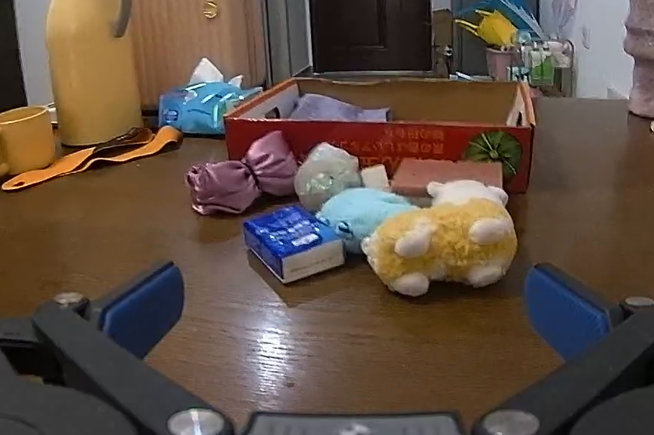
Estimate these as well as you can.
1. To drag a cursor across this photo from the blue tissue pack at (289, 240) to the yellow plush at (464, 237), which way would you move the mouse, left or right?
right
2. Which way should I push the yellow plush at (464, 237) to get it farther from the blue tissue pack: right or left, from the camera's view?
right
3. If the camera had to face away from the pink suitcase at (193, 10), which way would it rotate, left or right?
right
